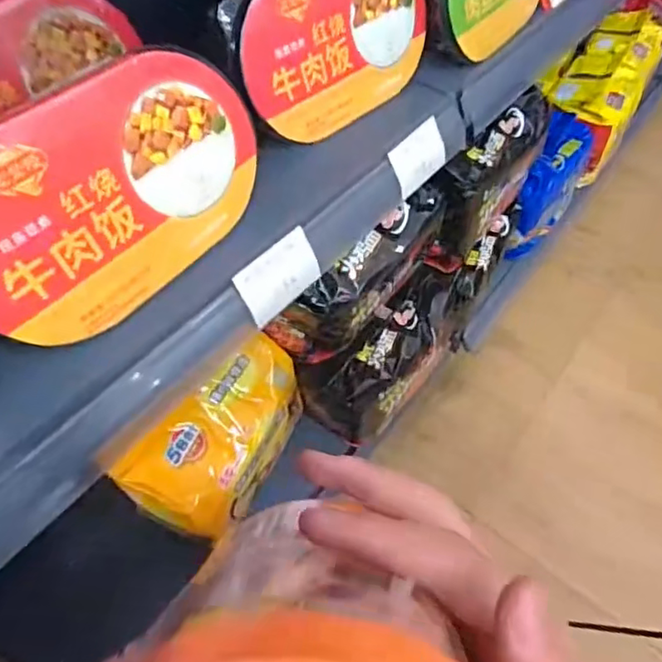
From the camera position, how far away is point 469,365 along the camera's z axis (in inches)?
38.63

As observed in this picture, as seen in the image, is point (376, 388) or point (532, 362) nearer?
point (376, 388)

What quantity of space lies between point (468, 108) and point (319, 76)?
171 millimetres

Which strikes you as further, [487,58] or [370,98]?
[487,58]

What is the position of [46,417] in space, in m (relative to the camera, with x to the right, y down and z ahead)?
(-0.162, 0.049, 0.357)

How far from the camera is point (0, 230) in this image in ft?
1.056

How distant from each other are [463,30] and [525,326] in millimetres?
564

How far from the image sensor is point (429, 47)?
547 mm

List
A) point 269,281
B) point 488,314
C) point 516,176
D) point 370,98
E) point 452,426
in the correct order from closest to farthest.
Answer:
point 269,281 < point 370,98 < point 516,176 < point 488,314 < point 452,426

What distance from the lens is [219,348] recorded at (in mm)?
419

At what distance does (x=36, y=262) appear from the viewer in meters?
0.339

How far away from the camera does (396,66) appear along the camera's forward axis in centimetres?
52.4

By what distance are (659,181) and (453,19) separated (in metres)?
0.977

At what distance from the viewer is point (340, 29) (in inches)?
18.38

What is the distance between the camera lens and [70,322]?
0.363 meters

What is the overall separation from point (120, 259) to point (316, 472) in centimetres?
23.2

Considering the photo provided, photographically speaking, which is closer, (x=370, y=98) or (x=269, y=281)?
(x=269, y=281)

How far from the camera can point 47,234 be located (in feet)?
1.113

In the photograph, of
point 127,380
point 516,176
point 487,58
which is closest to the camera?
point 127,380

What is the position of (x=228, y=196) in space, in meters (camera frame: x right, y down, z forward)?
(-0.071, -0.097, 0.422)

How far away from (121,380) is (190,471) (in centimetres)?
22.2

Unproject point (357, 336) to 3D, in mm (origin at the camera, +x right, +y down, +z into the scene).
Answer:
(33, 6, 659)

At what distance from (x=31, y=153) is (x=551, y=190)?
2.376 feet
